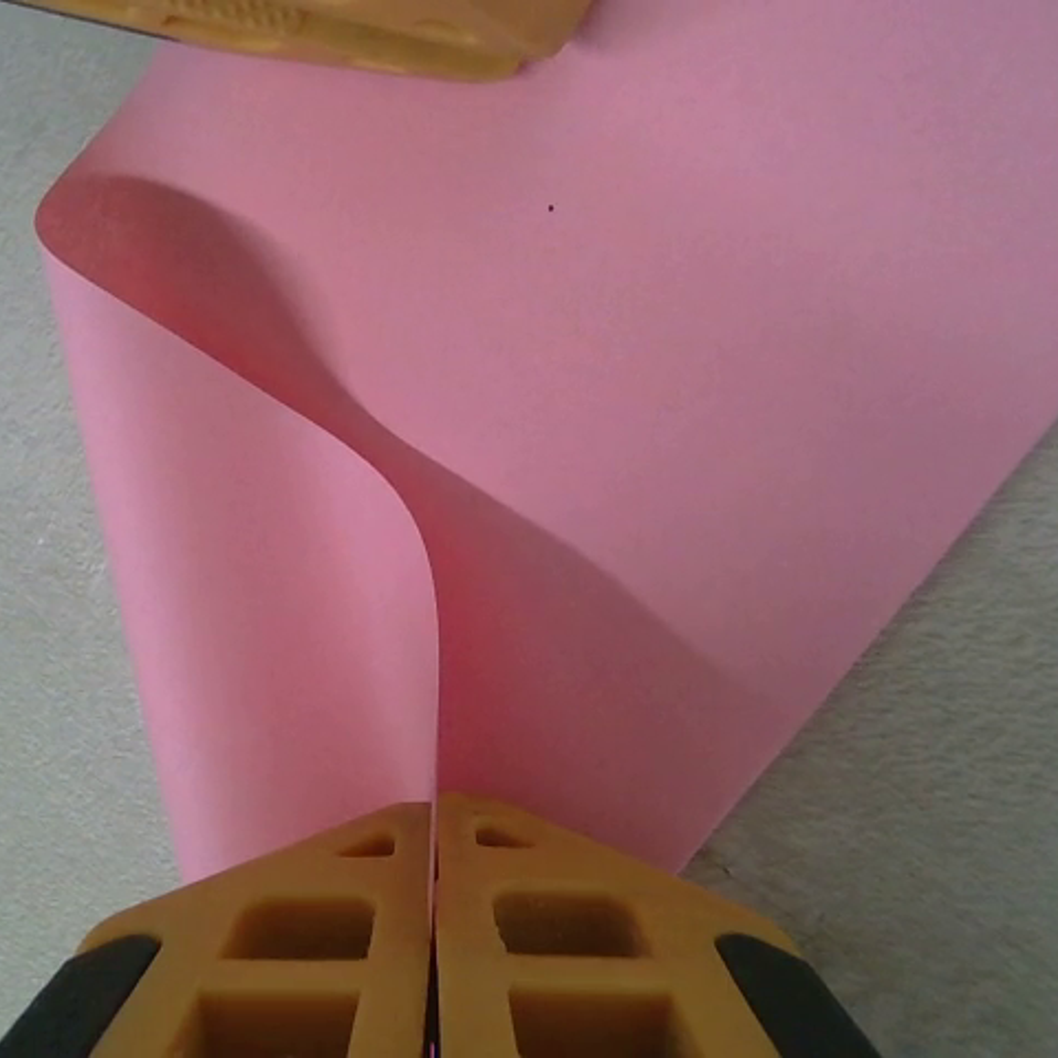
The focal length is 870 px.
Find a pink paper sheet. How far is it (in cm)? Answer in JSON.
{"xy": [538, 417], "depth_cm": 8.6}
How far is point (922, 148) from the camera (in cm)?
7.1
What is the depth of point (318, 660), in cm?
9.8
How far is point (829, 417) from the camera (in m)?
0.08
